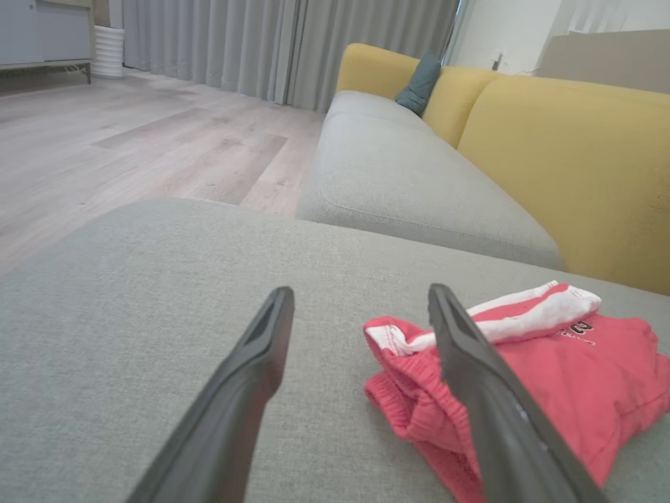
Please compute the straight-line distance between the yellow backrest @ x=610, y=161 and the wooden floor @ x=51, y=153. Roughly is fine.
1.84 m
How much farther into the scene does the wooden floor @ x=51, y=153 lie than the yellow backrest @ x=610, y=161? Roughly is fine.
0.72 m
What distance separates the point at x=102, y=81 from the camera? Roughly is fine.
2.71 m
Is it more than 0.6 m from the camera to the point at x=61, y=282?
no
